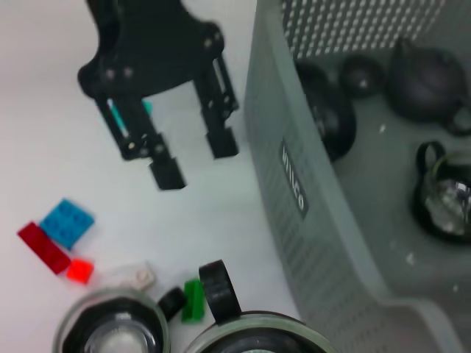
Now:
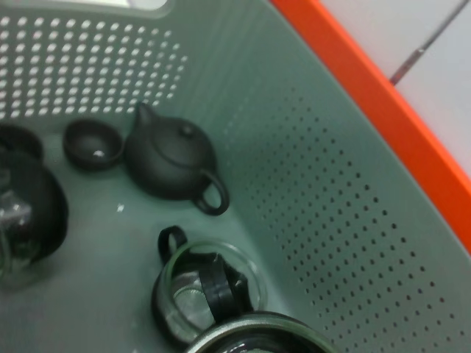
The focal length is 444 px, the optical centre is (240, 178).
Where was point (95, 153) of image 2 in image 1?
[360, 84]
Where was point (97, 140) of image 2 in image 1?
[363, 72]
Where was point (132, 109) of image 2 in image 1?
[393, 43]
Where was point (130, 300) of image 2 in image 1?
[394, 197]
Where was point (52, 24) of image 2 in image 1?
out of view
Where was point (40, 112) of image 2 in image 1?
[325, 51]
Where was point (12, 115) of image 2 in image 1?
[307, 55]
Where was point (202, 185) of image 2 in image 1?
[454, 109]
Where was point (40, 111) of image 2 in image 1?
[325, 50]
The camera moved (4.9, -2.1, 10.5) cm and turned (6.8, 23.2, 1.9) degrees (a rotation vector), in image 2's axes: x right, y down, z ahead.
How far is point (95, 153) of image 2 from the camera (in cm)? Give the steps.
In image 1: (360, 84)
Lens distortion: small
Corrected for the turn = (360, 84) rotated by (-6.8, -23.2, -1.9) degrees = (174, 139)
Shift in x = 174 − 95 = 79 px
Pixels from centre = 174 − 240 = -66 px
Depth = (focal length × move right − pixels from centre × move ahead) ÷ shift = (444 × 4.9 − (-66) × 10.5) ÷ 79 = (2175.6 − (-693)) ÷ 79 = 2868.6 ÷ 79 = 36.3 cm
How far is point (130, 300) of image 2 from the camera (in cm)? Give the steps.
In image 1: (394, 197)
Lens distortion: small
Corrected for the turn = (394, 197) rotated by (-6.8, -23.2, -1.9) degrees = (210, 247)
Shift in x = 210 − 130 = 80 px
Pixels from centre = 210 − 240 = -30 px
Depth = (focal length × move right − pixels from centre × move ahead) ÷ shift = (444 × 4.9 − (-30) × 10.5) ÷ 80 = (2175.6 − (-315)) ÷ 80 = 2490.6 ÷ 80 = 31.1 cm
